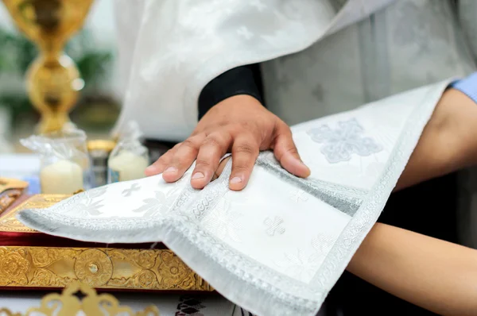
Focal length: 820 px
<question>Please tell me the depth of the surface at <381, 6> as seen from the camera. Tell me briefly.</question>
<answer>About 42.6 inches.</answer>
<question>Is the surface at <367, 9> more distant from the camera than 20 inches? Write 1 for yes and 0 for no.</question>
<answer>1</answer>
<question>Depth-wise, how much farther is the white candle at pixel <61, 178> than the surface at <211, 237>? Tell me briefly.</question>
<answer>by 12.0 inches</answer>
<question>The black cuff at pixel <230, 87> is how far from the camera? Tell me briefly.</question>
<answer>About 38.4 inches.</answer>
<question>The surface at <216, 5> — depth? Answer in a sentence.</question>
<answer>It's roughly 42.0 inches from the lens.</answer>
